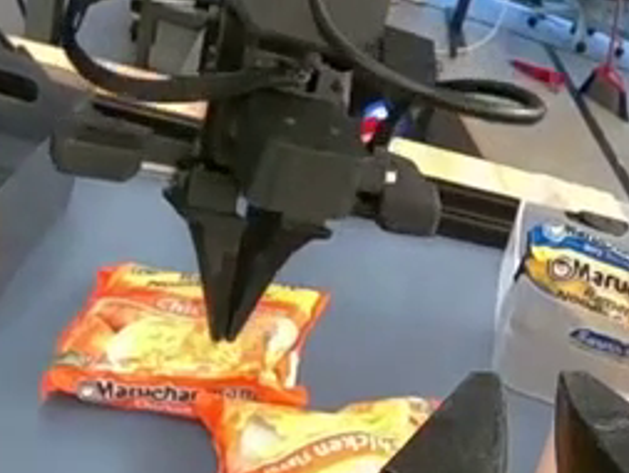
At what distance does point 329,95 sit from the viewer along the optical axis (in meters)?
0.352

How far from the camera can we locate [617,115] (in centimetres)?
376.7

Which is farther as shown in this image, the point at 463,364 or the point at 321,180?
the point at 463,364

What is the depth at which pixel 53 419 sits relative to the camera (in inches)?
16.72

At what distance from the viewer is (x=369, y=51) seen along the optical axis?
30.9 cm

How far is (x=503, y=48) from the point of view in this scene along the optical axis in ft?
13.257

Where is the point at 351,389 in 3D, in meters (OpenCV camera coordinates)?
(0.024, 0.091, 0.490)

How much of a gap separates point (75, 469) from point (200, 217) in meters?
0.131

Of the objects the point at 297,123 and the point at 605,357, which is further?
the point at 605,357

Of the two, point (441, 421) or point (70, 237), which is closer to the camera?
point (441, 421)

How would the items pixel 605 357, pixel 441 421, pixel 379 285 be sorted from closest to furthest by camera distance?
pixel 441 421
pixel 605 357
pixel 379 285

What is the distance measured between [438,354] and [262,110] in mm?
251

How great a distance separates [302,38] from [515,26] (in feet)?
14.348

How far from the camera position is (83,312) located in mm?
485

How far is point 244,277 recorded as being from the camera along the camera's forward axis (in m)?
0.405

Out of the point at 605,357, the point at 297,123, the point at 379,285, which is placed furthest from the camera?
the point at 379,285

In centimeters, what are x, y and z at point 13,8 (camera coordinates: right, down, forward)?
(-56.2, -43.4, 172.5)

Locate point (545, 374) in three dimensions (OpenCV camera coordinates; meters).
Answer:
(0.150, 0.089, 0.512)

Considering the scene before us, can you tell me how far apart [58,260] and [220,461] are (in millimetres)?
199

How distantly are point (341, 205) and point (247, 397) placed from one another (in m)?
0.134

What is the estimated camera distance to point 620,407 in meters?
0.087

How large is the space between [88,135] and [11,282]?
185mm

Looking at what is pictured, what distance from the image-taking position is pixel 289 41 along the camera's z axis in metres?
0.309
